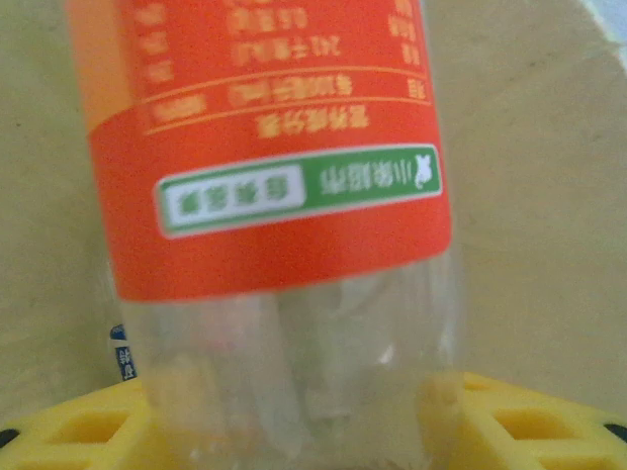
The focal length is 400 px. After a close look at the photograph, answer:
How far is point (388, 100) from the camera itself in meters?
0.061

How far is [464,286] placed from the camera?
174 mm

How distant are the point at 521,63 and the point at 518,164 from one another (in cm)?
3.3

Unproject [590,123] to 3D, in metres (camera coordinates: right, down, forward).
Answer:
(0.081, -0.032, 0.116)

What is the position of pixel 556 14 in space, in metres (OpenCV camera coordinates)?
(0.070, -0.063, 0.114)

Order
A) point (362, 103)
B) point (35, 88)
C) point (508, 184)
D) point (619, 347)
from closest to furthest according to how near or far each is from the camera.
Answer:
point (362, 103) → point (619, 347) → point (508, 184) → point (35, 88)

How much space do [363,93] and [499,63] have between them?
0.098 metres

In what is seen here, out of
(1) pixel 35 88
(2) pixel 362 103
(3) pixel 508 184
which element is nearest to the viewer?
(2) pixel 362 103

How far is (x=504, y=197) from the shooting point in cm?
14.9

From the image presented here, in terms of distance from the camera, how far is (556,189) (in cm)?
12.9

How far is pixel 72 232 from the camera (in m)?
0.254

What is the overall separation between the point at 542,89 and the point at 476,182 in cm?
4.2

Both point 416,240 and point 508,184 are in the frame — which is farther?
point 508,184

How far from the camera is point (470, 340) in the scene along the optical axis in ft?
0.561

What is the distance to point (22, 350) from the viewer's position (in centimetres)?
24.9

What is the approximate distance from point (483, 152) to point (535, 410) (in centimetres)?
10.4

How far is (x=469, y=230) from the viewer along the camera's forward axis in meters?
0.169

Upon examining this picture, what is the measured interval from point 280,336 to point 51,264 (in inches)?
9.80

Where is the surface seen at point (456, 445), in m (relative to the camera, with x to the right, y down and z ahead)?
(0.025, 0.037, 0.070)

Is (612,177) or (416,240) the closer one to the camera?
(416,240)

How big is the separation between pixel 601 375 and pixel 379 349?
3.82 inches

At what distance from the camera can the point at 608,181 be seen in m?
0.115

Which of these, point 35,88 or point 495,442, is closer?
point 495,442
